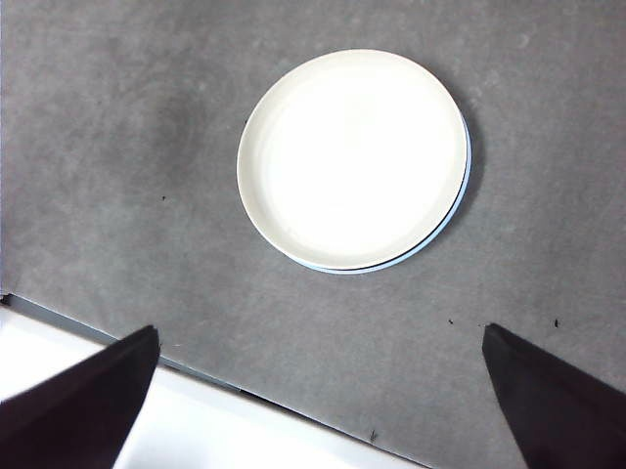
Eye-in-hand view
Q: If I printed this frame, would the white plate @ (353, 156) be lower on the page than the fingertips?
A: No.
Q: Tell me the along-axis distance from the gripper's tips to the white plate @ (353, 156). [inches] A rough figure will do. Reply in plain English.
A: 12 in in the pointing direction.
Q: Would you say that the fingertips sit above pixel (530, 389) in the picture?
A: Yes.
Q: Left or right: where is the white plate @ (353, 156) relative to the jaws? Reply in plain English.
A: My answer: right.
